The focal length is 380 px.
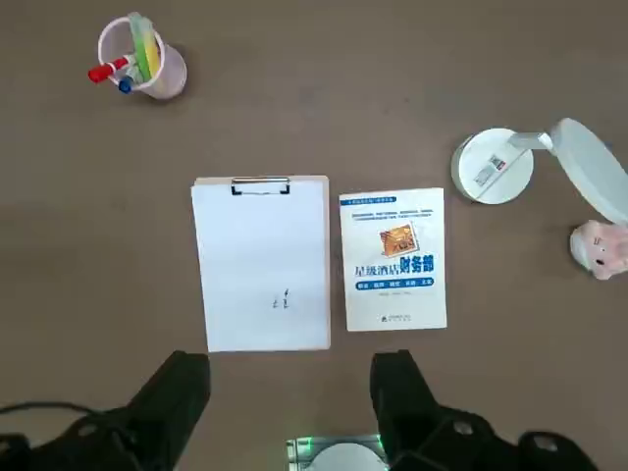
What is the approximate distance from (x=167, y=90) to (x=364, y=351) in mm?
544

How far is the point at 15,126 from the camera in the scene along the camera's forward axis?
0.618m

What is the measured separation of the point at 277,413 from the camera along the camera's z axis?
28.18 inches

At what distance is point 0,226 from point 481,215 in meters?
0.824

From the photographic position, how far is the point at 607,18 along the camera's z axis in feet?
1.884

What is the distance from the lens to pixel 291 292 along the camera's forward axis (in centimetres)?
66.3

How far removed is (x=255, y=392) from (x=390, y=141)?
1.678 feet

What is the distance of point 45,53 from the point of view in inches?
23.50

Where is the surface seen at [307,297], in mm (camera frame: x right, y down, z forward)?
(-16, 102, 665)

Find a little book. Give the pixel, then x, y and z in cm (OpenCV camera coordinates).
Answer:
[394,257], at (13.1, 3.0, 63.9)

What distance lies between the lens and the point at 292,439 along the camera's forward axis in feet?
2.384

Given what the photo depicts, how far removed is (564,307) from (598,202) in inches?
16.91

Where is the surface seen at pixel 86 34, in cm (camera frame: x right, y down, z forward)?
(-36.1, -32.2, 59.1)

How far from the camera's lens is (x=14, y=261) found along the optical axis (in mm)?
662

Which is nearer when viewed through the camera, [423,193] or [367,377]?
[423,193]

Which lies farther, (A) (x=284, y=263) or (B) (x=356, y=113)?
(A) (x=284, y=263)

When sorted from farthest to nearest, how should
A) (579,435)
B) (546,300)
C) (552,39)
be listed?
1. (579,435)
2. (546,300)
3. (552,39)

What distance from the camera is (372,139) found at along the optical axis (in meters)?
0.614

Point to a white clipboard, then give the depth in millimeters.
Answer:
(262, 264), 653 millimeters
